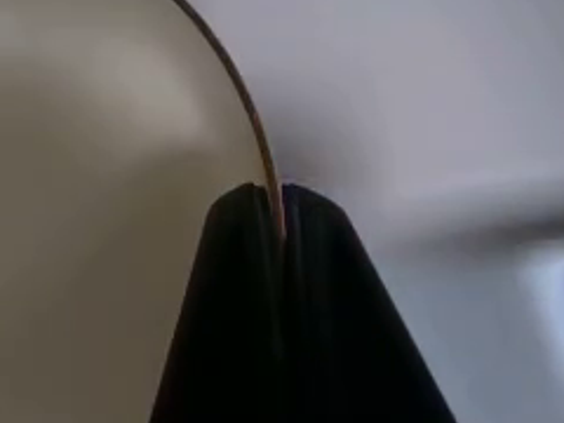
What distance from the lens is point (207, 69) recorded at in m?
0.14

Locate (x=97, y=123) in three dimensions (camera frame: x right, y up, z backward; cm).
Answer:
(-4.0, 1.9, -16.2)

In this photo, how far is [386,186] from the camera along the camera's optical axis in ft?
0.59

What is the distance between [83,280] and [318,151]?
6.3 centimetres

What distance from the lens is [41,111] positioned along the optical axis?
16.3cm

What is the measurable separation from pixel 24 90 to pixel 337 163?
0.07 meters

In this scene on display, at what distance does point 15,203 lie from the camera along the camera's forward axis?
6.43 inches

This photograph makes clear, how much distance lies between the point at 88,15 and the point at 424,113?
3.11 inches

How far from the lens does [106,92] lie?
0.16m

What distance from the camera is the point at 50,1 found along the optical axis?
0.16 m

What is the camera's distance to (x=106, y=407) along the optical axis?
0.514ft

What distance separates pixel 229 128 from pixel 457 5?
7.2 cm

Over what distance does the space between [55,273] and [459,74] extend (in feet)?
0.34

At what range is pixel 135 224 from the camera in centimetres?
15.9

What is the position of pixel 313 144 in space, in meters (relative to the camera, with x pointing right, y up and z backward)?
(0.007, 0.016, -0.184)

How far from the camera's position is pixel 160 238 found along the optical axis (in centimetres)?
15.8

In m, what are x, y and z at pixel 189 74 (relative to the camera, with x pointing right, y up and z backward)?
(-0.019, 0.027, -0.151)
